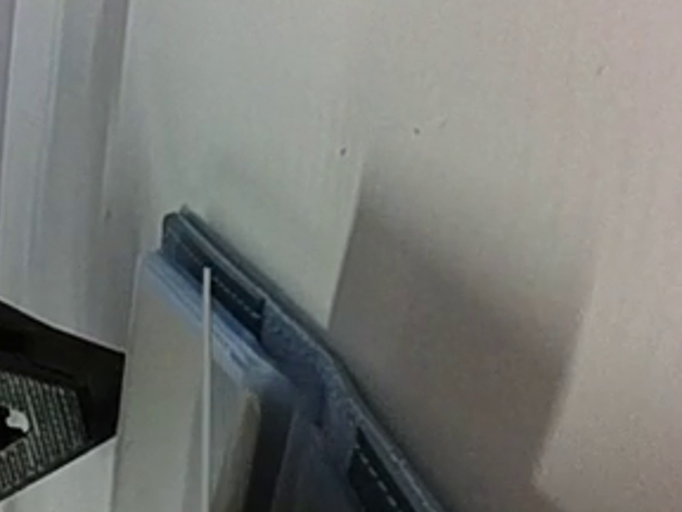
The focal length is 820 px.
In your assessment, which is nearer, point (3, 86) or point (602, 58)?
point (602, 58)

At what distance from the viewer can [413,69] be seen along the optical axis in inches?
4.25

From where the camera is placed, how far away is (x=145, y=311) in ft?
0.550

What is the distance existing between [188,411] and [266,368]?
2.7cm

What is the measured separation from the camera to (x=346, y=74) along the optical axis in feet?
0.404

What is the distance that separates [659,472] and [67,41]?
299 mm

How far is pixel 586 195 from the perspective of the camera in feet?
0.268

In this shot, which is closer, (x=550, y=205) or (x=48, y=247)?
(x=550, y=205)

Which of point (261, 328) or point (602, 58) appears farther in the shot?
point (261, 328)

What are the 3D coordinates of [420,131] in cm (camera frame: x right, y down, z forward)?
(1.1, -1.6, 10.6)

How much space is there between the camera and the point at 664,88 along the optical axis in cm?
7.2

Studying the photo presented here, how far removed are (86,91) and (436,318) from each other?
0.697 ft

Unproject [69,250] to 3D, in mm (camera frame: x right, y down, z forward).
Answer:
(-102, -2, 297)

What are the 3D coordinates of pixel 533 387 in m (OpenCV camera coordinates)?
(0.021, 0.014, 0.088)

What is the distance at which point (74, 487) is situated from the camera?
28.2cm

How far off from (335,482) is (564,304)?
4.3cm

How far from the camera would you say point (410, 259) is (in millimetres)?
109

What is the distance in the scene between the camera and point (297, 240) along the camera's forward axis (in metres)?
0.136

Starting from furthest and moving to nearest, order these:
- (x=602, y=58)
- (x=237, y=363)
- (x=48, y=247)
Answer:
(x=48, y=247)
(x=237, y=363)
(x=602, y=58)

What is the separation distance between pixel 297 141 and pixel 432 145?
38 mm

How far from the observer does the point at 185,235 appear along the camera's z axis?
0.171 meters

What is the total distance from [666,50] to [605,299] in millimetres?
25

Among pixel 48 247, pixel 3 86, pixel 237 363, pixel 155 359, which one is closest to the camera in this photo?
pixel 237 363
